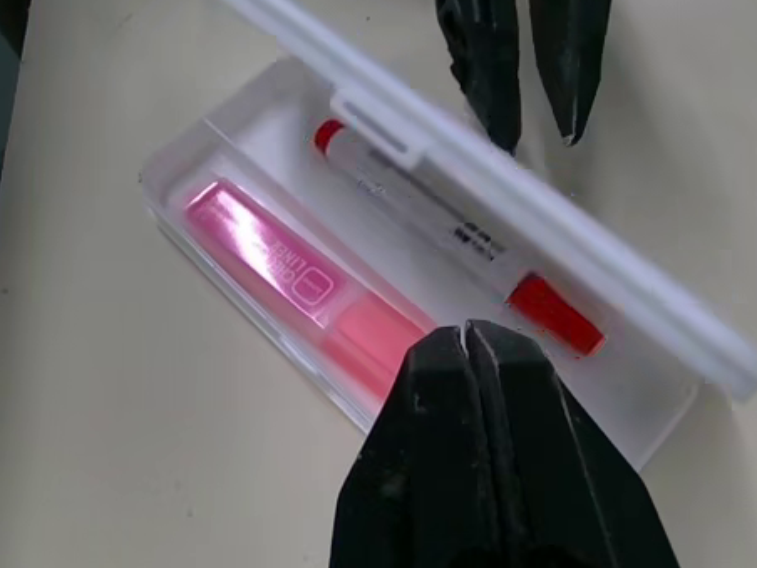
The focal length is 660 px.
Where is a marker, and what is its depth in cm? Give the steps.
Position in the image: (498, 267)
Opposite edges: (320, 126), (599, 348)
Size in the image = √((599 − 320)² + (348 − 126)²) = 357 px
Real size ≈ 13.0 cm
Depth = focal length × real size / size in the image = 660 × 13.0 / 357 = 24.0 cm
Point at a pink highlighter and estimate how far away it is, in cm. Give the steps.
Position in the image: (285, 275)
Opposite edges: (274, 316), (321, 254)
Size in the image = √((321 − 274)² + (316 − 254)²) = 78 px
Real size ≈ 2.6 cm
Depth = focal length × real size / size in the image = 660 × 2.6 / 78 = 22.0 cm
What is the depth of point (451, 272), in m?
0.224
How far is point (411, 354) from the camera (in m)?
0.079
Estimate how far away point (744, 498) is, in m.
0.193
